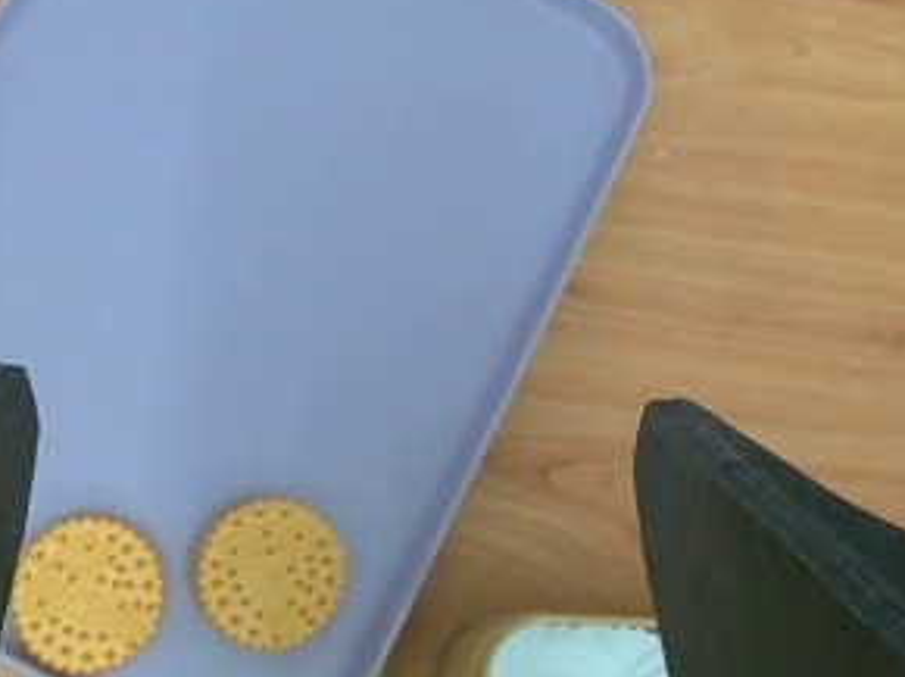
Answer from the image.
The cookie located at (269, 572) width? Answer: About 4.7 cm
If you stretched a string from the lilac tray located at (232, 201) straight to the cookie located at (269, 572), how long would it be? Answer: About 12.8 cm
